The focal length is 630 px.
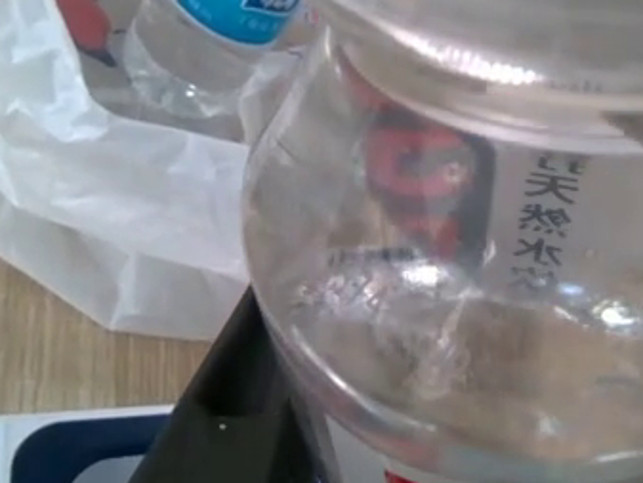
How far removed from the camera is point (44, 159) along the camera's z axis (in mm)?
209

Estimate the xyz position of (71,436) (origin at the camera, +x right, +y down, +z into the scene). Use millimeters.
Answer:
(-65, 51, 173)

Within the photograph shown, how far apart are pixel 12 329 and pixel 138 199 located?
77 millimetres

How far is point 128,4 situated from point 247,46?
79 millimetres

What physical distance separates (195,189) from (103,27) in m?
0.172

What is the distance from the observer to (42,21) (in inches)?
7.78

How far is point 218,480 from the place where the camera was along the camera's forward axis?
74mm

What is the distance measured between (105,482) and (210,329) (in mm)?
95

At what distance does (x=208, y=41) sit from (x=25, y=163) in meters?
0.112

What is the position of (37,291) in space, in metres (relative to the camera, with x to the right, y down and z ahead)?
(-0.106, 0.019, 0.252)

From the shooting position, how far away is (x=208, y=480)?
0.243 feet

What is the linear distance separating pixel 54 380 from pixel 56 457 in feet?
0.237

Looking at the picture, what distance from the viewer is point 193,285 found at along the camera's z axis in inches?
9.25

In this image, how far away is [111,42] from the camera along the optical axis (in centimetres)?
33.1

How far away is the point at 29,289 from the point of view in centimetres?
25.1

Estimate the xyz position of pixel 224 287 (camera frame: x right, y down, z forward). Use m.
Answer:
(-0.035, 0.017, 0.238)

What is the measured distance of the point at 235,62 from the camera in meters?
0.307

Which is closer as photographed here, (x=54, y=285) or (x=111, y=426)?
(x=111, y=426)

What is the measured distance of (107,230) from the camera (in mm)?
219
